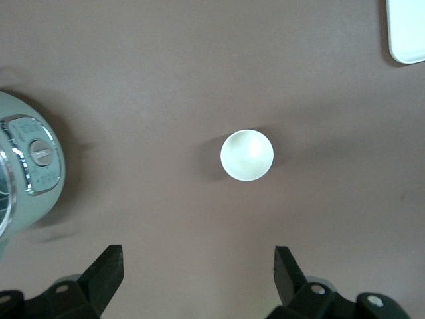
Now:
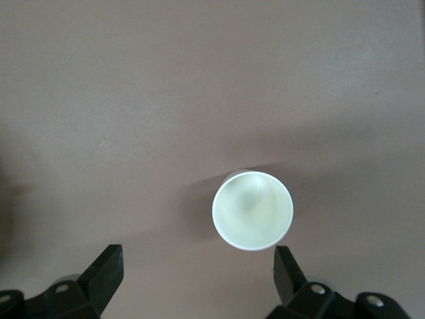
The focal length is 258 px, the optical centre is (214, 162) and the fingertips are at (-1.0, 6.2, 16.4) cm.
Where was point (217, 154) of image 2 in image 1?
[224, 119]
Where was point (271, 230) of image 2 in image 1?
[259, 170]
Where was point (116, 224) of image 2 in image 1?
[152, 170]
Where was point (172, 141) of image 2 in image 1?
[192, 111]
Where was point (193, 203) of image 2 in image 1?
[206, 154]
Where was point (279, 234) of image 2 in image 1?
[263, 172]
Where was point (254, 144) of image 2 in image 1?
[250, 112]
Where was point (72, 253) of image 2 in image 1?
[122, 191]
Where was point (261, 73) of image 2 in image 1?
[256, 59]
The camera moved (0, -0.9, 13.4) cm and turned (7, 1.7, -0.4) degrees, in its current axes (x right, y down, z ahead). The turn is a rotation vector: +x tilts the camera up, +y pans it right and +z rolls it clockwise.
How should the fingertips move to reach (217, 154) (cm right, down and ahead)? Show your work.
In image 1: (224, 119)
Lens distortion: small
With the camera's turn undone = (224, 119) rotated by (-7, -1.7, 0.4) degrees = (216, 151)
Disparity in y = 151 - 154 = -3 px, too small to triangulate
Estimated depth ≈ 32.0 cm
Right of the camera = (x - centre x) × depth / focal length = (217 - 214) × 32.0 / 258 = 0.4 cm
Down from the camera = (y - centre y) × depth / focal length = (154 - 162) × 32.0 / 258 = -1.0 cm
Offset = (right, down, depth) - fingertips = (0.4, -1.0, 32.0) - (-1.0, 6.2, 16.4) = (1.4, -7.2, 15.6) cm
Between the fingers? no
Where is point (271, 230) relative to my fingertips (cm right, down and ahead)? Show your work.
In image 1: (259, 170)
Lens distortion: small
With the camera's turn undone = (259, 170) rotated by (-7, -1.7, 0.4) degrees = (251, 202)
Disparity in y = 202 - 230 = -28 px
Pixels from centre = 202 - 162 = 40 px
Depth = (focal length × move down - pixels from centre × move ahead) / disparity = (258 × (-0.9) - 40 × 13.4) / (-28) = (-232.2 - 536) / (-28) = -768.2 / (-28) = 27.4 cm
Right of the camera = (x - centre x) × depth / focal length = (271 - 214) × 27.4 / 258 = 6.1 cm
Down from the camera = (y - centre y) × depth / focal length = (230 - 162) × 27.4 / 258 = 7.2 cm
Offset = (right, down, depth) - fingertips = (6.1, 7.2, 27.4) - (-1.0, 6.2, 16.4) = (7.1, 1.0, 11.0) cm
Between the fingers? no
